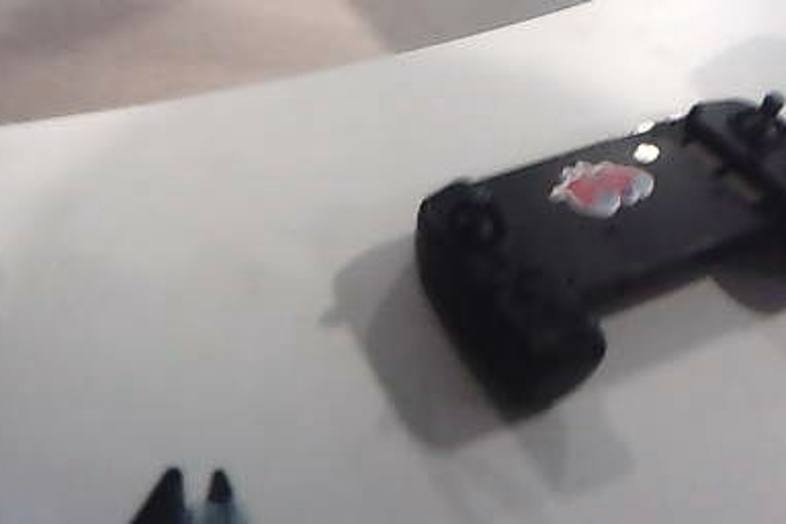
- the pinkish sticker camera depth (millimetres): 462
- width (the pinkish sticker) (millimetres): 41
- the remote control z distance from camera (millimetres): 424
